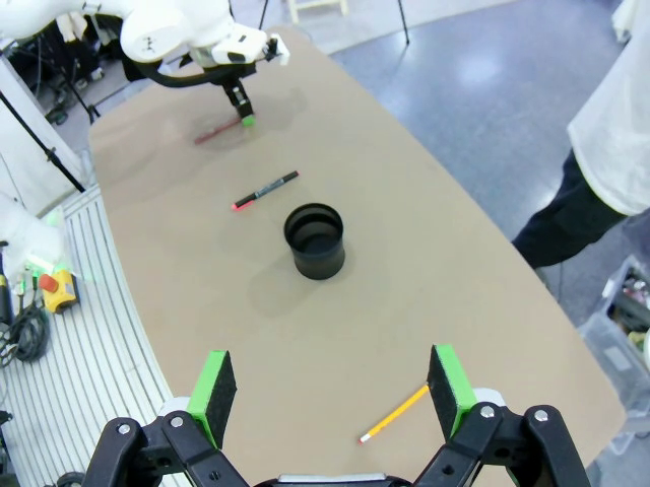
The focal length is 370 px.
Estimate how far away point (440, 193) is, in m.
0.63
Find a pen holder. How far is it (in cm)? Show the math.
Location: (315, 225)
Edges: (311, 203), (317, 279)
Span in the image = √((317 − 311)² + (279 − 203)²) = 76 px
Actual span ≈ 11.7 cm
Distance from the camera = focal length × actual span / span in the image = 370 × 11.7 / 76 = 57.0 cm
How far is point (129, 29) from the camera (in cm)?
42.2
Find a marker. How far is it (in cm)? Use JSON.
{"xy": [245, 202], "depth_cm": 64.0}
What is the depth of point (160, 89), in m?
0.80
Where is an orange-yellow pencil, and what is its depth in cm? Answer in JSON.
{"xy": [404, 405], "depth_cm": 48.7}
